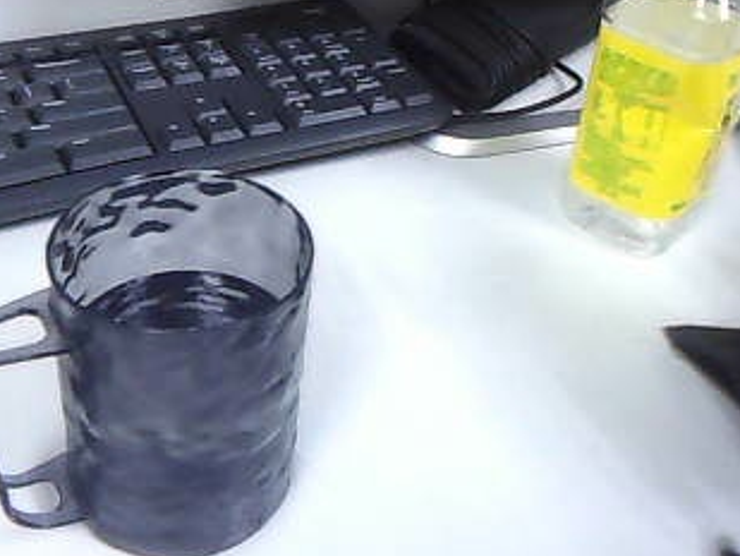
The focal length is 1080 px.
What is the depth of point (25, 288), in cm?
43.4
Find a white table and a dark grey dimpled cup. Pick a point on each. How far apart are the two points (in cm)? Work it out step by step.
White table: pixel (449, 425), depth ≈ 39.5 cm
Dark grey dimpled cup: pixel (178, 358), depth ≈ 28.9 cm
Offset in the image plane ≈ 8.8 cm
Depth offset = 39.5 - 28.9 = 10.6 cm
Total distance = sqrt(offset in the image plane^2 + depth offset^2) = sqrt(8.8^2 + 10.6^2) = 13.8 cm
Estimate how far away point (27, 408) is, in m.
0.382
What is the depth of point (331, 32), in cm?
58.4
